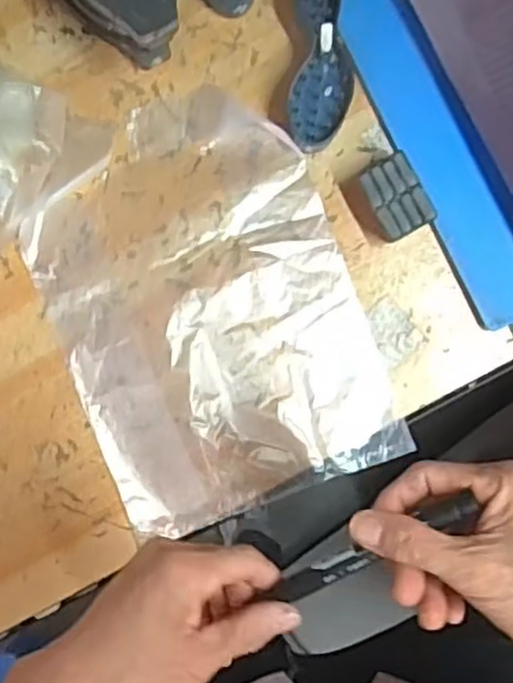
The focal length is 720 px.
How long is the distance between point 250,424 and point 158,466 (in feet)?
0.290

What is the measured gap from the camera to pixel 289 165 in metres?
0.631

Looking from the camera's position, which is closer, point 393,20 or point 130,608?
point 130,608

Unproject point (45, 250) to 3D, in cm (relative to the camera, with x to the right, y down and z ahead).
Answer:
(-18.8, -7.9, 62.3)

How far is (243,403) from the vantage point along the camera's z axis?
632 mm

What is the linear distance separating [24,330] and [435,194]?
0.379m

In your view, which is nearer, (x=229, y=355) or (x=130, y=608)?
(x=130, y=608)

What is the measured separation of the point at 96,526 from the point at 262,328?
9.01 inches

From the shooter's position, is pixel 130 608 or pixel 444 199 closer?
pixel 130 608

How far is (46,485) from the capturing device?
625 mm

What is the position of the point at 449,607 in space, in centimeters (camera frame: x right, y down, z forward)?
(9.9, 14.1, 39.0)

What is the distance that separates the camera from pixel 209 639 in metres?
0.373

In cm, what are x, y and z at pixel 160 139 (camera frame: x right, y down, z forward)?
(-8.6, -17.1, 62.6)

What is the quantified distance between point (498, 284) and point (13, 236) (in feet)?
1.348

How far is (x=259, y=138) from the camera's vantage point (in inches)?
24.82

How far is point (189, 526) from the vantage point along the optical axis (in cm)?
62.6

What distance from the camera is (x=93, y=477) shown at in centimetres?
62.7

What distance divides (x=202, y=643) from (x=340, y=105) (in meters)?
0.432

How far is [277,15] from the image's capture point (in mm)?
631

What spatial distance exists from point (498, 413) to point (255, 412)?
0.861m

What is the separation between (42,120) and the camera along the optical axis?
0.600m
